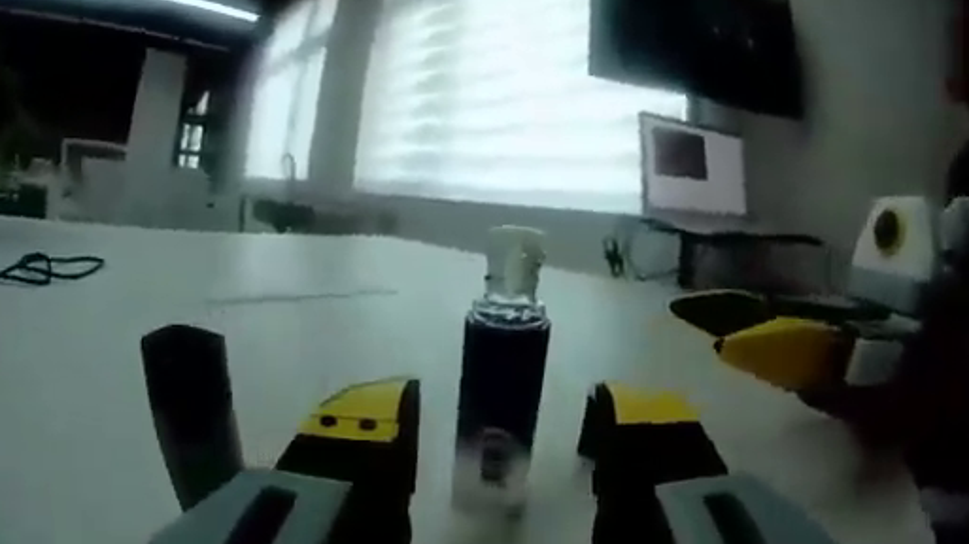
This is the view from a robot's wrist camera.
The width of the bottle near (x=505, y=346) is 1 inch.
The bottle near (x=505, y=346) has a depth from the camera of 5 inches.
